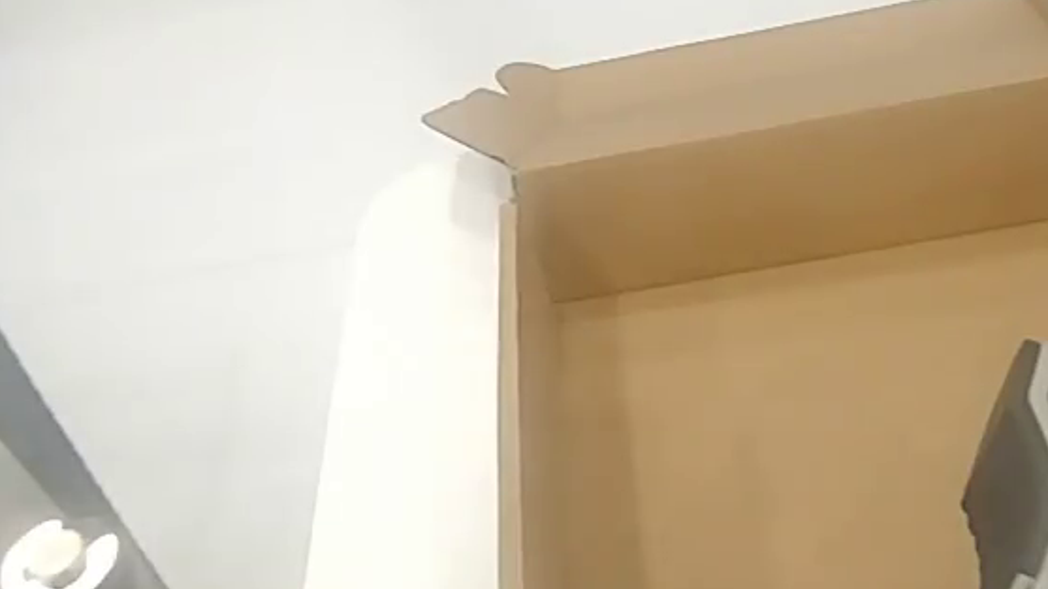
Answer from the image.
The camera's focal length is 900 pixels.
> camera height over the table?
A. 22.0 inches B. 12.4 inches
B
